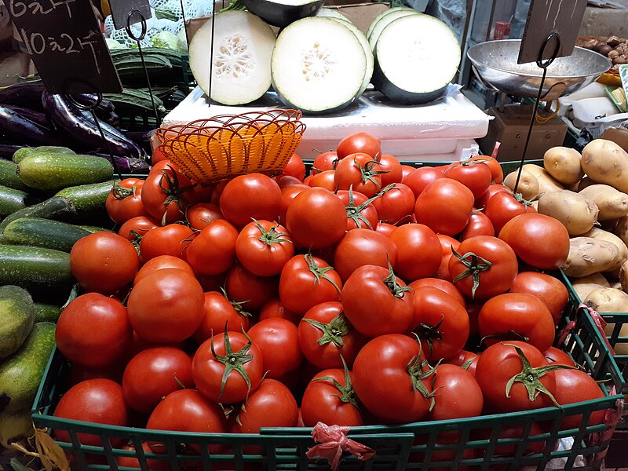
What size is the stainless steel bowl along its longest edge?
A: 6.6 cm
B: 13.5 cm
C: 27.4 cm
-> C
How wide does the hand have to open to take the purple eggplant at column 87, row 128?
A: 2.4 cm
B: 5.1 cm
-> B
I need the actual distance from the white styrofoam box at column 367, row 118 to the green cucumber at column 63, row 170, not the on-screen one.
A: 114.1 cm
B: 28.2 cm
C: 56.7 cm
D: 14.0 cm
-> C
